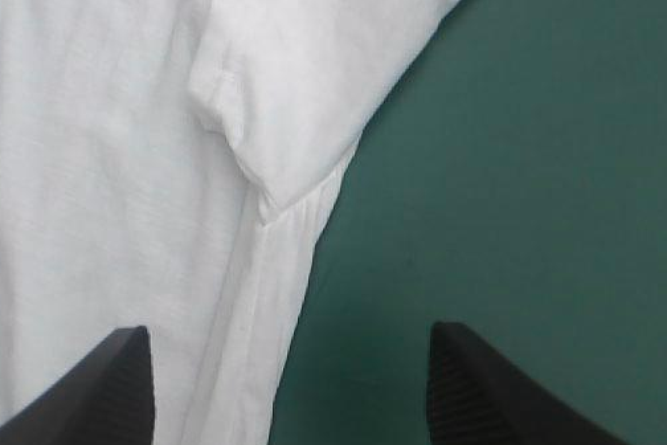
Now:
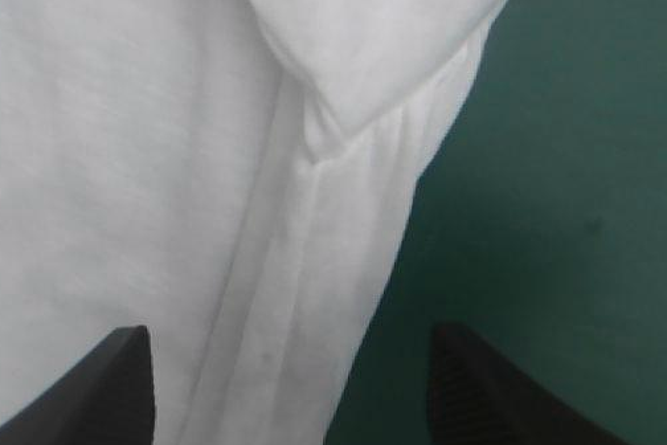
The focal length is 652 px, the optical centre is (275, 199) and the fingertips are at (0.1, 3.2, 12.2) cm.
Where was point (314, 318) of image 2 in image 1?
[267, 306]
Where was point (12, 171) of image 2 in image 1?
[96, 251]
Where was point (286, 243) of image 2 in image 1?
[252, 266]
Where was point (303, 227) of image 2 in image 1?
[260, 257]
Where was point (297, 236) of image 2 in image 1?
[257, 262]
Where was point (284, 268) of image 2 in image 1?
[251, 280]
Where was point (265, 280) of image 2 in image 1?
[241, 287]
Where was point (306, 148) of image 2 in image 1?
[260, 217]
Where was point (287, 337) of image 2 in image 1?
[253, 317]
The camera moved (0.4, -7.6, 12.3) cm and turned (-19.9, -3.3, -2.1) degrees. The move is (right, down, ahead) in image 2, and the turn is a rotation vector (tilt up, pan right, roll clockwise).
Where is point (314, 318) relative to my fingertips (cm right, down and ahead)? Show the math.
In image 1: (267, 306)
Lens distortion: small
Without the rotation = (267, 306) rotated by (19.9, 3.3, 2.1) degrees = (305, 78)
Parallax in y = 78 − 318 = -240 px
Pixels from centre = 78 − 199 = -121 px
Depth = (focal length × move down − pixels from centre × move ahead) / parallax = (652 × (-7.6) − (-121) × 12.3) / (-240) = (-4955.2 − (-1488.3)) / (-240) = -3466.9 / (-240) = 14.4 cm
Right of the camera = (x − centre x) × depth / focal length = (314 − 275) × 14.4 / 652 = 0.9 cm
Down from the camera = (y − centre y) × depth / focal length = (318 − 199) × 14.4 / 652 = 2.6 cm
From the fingertips = (right, down, depth) − fingertips = (0.9, 2.6, 14.4) − (0.1, 3.2, 12.2) = (0.8, -0.6, 2.2) cm
If I closed now, would that point be between the fingertips? no
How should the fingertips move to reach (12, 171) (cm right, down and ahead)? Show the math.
In image 1: (96, 251)
Lens distortion: small
Without the rotation = (96, 251) rotated by (19.9, 3.3, 2.1) degrees = (133, 15)
Parallax in y = 15 − 171 = -156 px
Pixels from centre = 15 − 199 = -184 px
Depth = (focal length × move down − pixels from centre × move ahead) / parallax = (652 × (-7.6) − (-184) × 12.3) / (-156) = (-4955.2 − (-2263.2)) / (-156) = -2692 / (-156) = 17.3 cm
Right of the camera = (x − centre x) × depth / focal length = (12 − 275) × 17.3 / 652 = -7.0 cm
Down from the camera = (y − centre y) × depth / focal length = (171 − 199) × 17.3 / 652 = -0.7 cm
From the fingertips = (right, down, depth) − fingertips = (-7.0, -0.7, 17.3) − (0.1, 3.2, 12.2) = (-7.1, -3.9, 5.1) cm
If I closed now, would that point be between the fingertips? no
